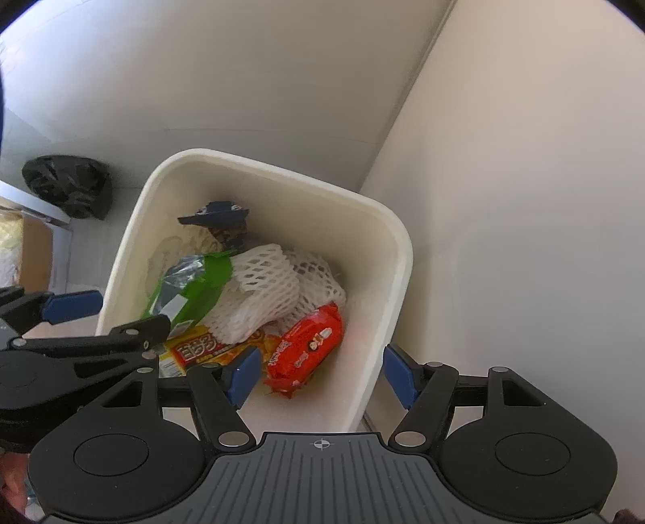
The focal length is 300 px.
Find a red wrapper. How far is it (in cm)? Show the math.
Pixel: (312, 339)
Edge pixels: (286, 332), (321, 361)
Apparent size = √((321 - 286)² + (361 - 332)²) = 45 px
Actual size ≈ 4.5 cm
Depth = focal length · actual size / apparent size = 300 · 4.5 / 45 = 30.0 cm
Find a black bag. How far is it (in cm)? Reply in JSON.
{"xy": [77, 184], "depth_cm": 47.8}
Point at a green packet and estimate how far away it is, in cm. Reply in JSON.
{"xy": [189, 290], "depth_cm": 22.8}
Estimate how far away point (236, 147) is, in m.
0.428
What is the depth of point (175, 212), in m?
0.240
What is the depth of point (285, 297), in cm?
29.2
